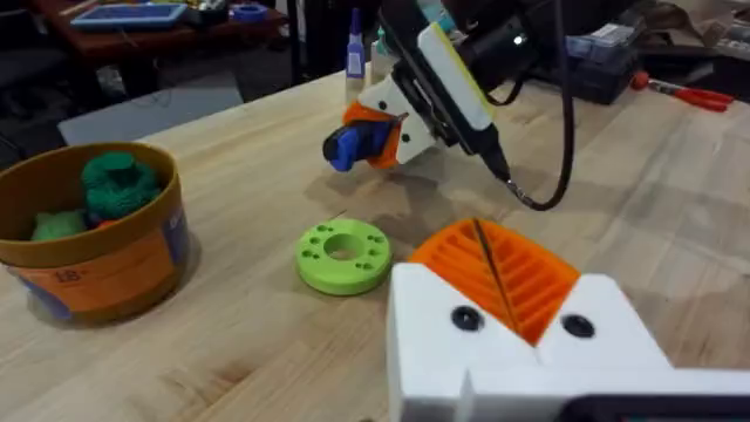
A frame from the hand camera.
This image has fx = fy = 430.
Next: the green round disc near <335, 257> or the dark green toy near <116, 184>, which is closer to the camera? dark green toy
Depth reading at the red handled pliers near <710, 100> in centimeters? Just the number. 74.6
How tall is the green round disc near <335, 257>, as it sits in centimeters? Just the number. 2.2
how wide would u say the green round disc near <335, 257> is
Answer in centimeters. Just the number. 8.6
